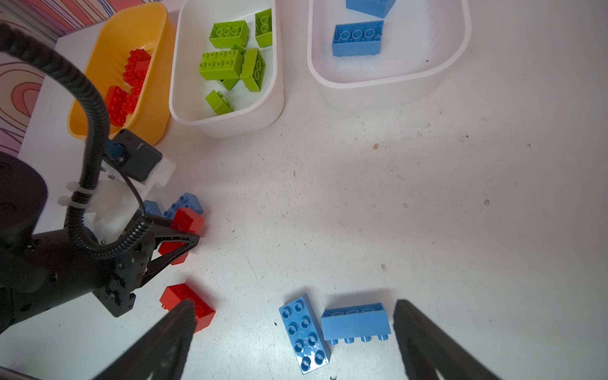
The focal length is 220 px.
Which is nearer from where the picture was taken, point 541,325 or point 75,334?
point 541,325

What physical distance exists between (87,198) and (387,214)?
0.912ft

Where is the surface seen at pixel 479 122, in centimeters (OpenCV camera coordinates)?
(19.9, -7.2, 25.7)

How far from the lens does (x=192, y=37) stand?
347 mm

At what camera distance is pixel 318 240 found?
0.267 meters

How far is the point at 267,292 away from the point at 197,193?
0.176m

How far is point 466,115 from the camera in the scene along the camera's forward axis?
10.33 inches

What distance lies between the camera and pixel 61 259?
157 mm

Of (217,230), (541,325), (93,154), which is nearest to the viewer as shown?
(93,154)

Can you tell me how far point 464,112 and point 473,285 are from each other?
17.9cm

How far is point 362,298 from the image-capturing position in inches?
9.56

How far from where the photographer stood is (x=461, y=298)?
224 millimetres

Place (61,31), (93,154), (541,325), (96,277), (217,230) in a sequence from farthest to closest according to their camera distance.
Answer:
(61,31) → (217,230) → (541,325) → (96,277) → (93,154)

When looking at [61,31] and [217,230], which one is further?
[61,31]

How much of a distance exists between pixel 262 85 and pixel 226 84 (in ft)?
0.193

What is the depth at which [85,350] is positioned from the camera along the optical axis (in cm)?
30.8

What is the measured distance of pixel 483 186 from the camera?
24.2 centimetres

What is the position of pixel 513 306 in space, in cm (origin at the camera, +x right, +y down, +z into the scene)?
(19.5, 10.2, 21.4)

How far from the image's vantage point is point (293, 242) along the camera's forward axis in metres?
0.274

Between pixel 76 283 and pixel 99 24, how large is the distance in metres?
0.666

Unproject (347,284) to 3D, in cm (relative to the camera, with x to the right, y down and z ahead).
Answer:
(4.8, 10.1, 24.9)

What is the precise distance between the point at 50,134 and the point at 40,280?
0.535 m

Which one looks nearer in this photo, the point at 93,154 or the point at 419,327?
the point at 419,327
